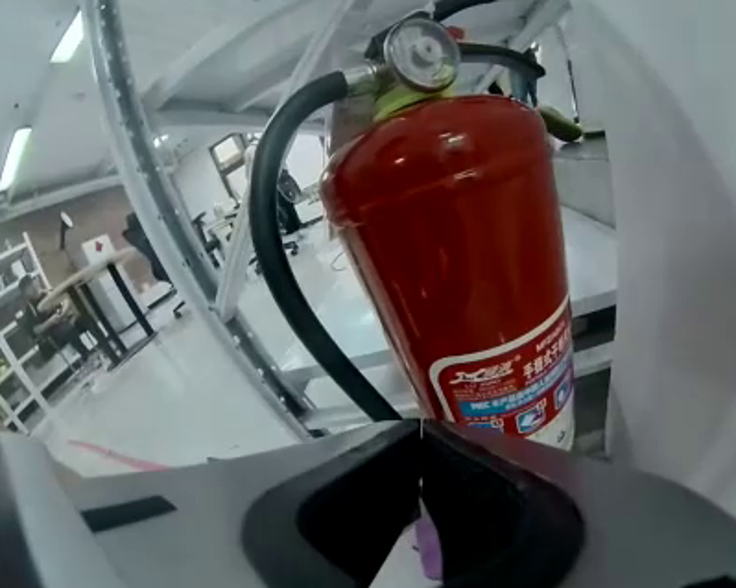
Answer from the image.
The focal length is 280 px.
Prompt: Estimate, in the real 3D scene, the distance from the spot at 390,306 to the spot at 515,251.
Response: about 6.3 cm

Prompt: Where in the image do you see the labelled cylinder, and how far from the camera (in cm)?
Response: 460,251, 10.6 cm

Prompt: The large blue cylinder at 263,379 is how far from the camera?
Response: not in the image

